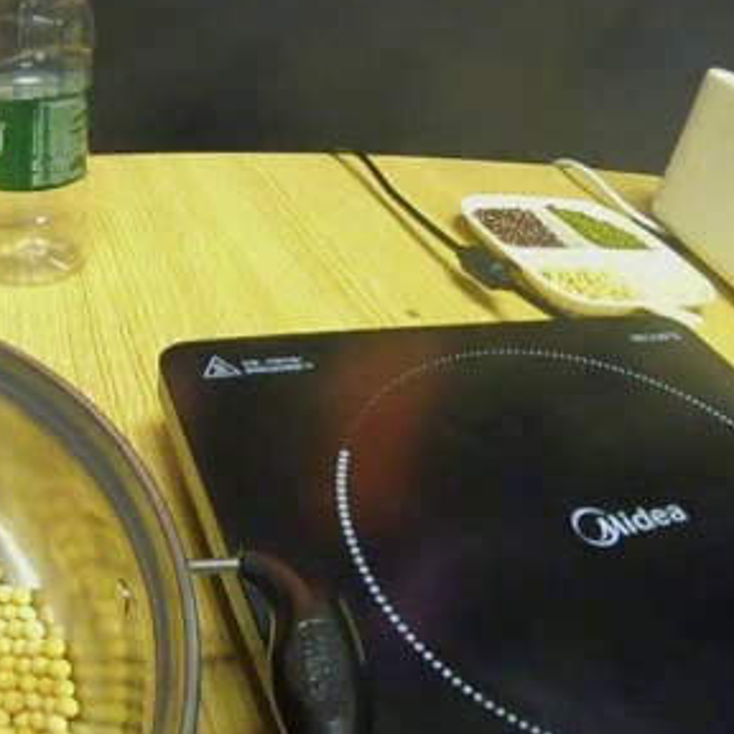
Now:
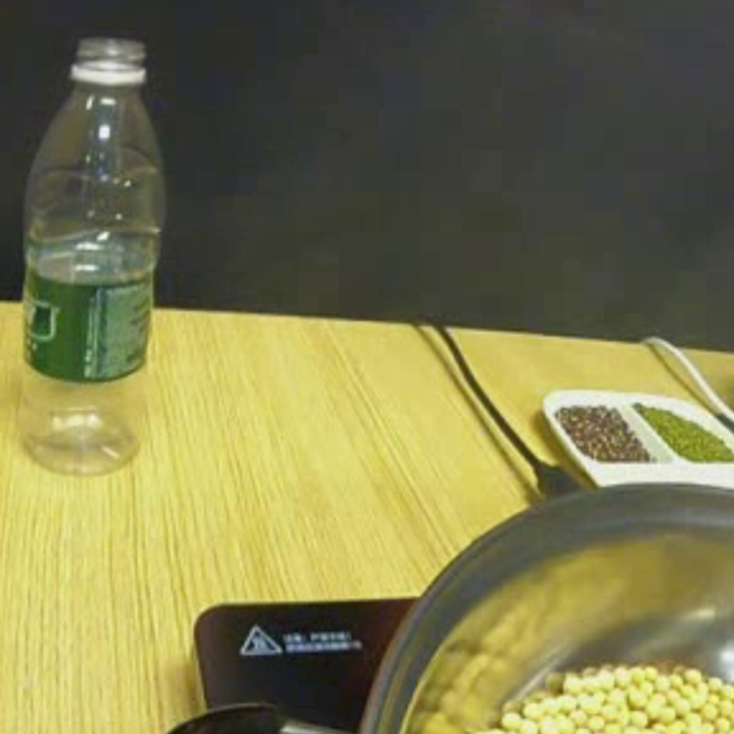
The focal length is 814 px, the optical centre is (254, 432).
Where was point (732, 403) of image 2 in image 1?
[641, 208]
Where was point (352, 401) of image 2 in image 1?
[280, 212]
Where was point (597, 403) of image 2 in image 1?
[512, 206]
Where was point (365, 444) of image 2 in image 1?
[296, 243]
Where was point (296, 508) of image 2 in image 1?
[238, 293]
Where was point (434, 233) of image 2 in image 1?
[341, 78]
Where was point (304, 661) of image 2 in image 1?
[264, 381]
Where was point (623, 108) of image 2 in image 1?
out of view
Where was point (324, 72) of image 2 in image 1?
out of view
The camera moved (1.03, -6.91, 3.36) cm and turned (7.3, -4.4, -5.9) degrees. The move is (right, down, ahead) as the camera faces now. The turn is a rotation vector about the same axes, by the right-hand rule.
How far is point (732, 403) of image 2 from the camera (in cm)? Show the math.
In image 1: (641, 208)
Lens distortion: too large to triangulate
Estimated depth ≈ 58.2 cm
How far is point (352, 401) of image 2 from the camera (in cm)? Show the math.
In image 1: (280, 212)
Lens distortion: too large to triangulate
Estimated depth ≈ 51.1 cm
